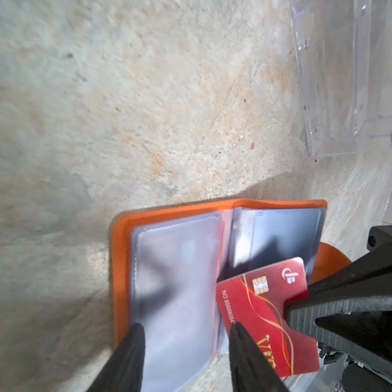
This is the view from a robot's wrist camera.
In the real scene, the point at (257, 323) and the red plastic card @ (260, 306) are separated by 1.1 centimeters, point to point.
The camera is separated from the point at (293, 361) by 13.8 centimeters.
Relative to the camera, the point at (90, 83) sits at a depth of 7.0 centimeters.
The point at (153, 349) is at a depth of 10.1 centimeters.
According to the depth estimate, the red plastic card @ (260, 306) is 13.1 centimeters from the camera.
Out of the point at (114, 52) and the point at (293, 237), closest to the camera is the point at (114, 52).
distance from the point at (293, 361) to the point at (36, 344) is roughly 14.5 centimeters
